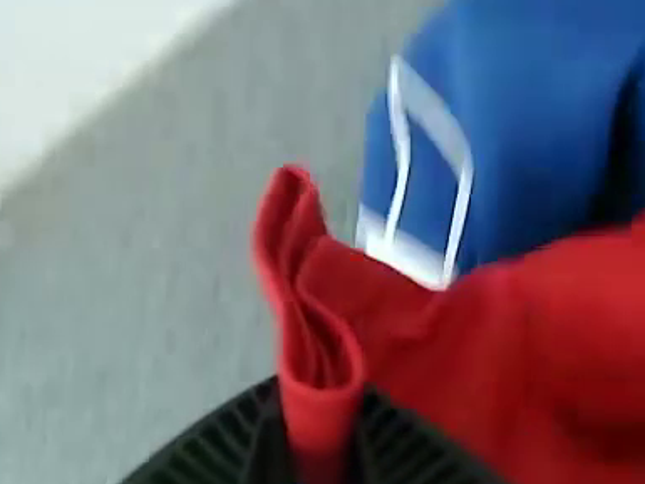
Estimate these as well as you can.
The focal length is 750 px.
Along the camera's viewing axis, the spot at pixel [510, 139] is 212 mm out.
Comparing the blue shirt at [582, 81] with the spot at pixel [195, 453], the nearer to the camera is the spot at pixel [195, 453].
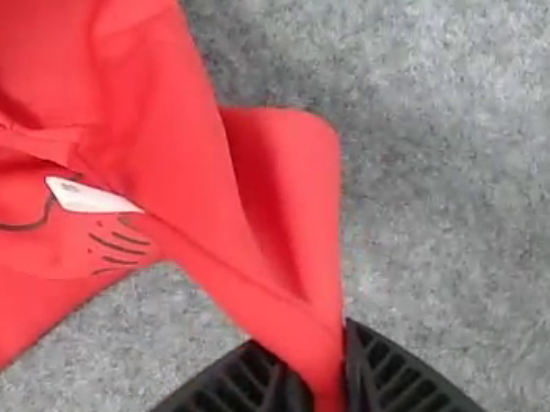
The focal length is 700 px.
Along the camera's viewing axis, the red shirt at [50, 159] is 222 mm out.
